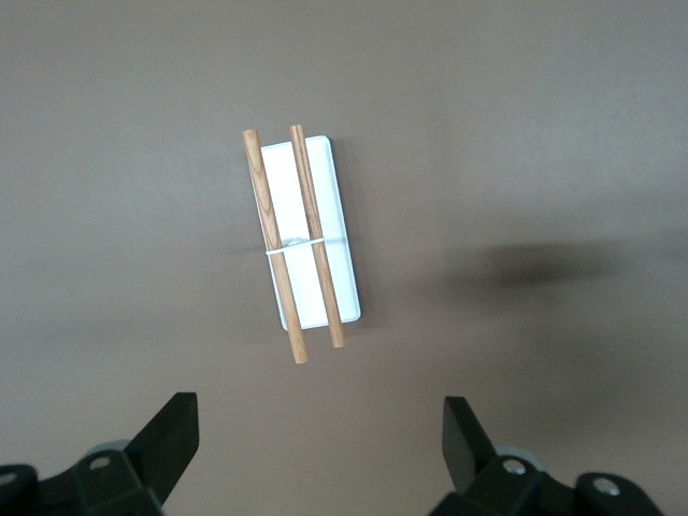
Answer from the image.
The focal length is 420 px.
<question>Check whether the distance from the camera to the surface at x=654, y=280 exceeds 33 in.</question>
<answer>No.</answer>
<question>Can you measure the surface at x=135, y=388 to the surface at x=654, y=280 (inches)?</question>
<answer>28.2 in.</answer>
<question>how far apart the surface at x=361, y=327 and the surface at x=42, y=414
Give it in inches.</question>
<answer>18.8 in.</answer>
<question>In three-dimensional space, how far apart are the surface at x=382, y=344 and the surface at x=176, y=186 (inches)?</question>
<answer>13.5 in.</answer>
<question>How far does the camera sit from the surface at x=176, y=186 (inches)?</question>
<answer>21.3 in.</answer>
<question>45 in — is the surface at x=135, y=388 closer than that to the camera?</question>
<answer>Yes.</answer>
